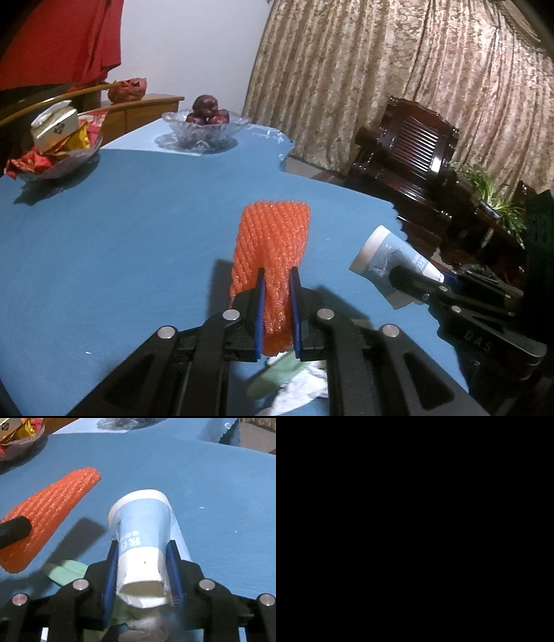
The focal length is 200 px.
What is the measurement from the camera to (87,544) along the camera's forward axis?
0.890ft

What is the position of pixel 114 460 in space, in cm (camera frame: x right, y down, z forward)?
(-5.1, -14.9, 41.6)

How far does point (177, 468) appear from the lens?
35.7cm

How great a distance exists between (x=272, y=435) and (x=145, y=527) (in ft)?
6.56

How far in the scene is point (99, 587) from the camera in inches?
3.20

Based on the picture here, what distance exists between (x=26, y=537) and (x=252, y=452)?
1.314 ft

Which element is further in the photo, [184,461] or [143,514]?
[184,461]

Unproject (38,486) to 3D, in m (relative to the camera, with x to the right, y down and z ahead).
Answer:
(-0.221, -0.090, 0.406)

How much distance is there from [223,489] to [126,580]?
0.27 meters

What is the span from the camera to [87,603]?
2.92 inches

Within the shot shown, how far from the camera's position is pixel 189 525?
0.26 m

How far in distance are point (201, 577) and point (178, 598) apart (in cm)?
1.6

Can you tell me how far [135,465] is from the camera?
39.0cm

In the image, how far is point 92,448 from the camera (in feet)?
1.57

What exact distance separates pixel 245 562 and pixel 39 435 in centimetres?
62.7

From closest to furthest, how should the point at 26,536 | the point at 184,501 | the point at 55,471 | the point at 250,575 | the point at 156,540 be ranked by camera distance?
the point at 156,540, the point at 26,536, the point at 250,575, the point at 184,501, the point at 55,471

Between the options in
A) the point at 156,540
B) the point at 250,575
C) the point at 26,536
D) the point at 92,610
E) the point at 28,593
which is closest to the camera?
the point at 92,610

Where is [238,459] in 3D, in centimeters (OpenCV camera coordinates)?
(19.1, -12.8, 33.2)

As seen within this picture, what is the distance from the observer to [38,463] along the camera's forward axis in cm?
49.2

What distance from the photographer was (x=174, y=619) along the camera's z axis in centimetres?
18.4

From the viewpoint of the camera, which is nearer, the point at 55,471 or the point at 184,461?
the point at 184,461

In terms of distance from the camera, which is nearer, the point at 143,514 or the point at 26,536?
the point at 143,514

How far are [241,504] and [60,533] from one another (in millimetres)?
274
